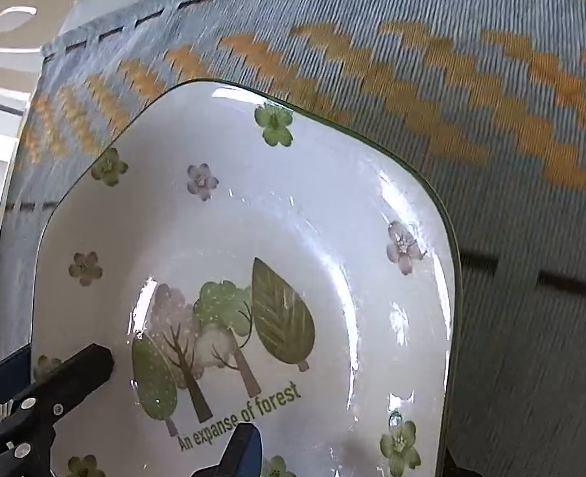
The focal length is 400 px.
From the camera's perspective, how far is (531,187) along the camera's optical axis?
0.11 m

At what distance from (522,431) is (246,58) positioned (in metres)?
0.18

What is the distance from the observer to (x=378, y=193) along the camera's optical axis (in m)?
0.10

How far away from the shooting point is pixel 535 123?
11.3cm

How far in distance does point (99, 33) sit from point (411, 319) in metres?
0.28

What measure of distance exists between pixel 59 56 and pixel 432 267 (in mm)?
319

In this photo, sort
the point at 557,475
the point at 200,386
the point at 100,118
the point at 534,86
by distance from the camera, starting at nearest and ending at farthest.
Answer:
the point at 557,475
the point at 534,86
the point at 200,386
the point at 100,118

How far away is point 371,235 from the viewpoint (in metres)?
0.11

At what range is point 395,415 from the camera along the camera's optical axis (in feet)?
0.32

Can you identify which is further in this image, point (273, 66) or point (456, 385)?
point (273, 66)

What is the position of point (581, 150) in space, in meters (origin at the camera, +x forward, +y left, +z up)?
(0.105, -0.091, 0.035)

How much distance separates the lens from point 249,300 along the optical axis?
0.14 m

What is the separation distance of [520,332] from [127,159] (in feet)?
0.51

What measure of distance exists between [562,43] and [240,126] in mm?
121

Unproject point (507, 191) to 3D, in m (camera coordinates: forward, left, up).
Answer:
(0.114, -0.066, 0.018)

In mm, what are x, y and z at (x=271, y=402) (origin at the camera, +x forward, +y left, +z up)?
(130, 8, -56)

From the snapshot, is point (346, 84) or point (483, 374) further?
point (346, 84)

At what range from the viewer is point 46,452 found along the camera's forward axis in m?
0.11

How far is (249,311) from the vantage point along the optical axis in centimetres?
13.8

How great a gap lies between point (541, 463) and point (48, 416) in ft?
0.59

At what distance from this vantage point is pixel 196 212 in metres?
0.15

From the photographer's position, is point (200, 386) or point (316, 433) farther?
point (200, 386)

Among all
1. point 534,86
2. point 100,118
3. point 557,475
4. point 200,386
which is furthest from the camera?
point 100,118
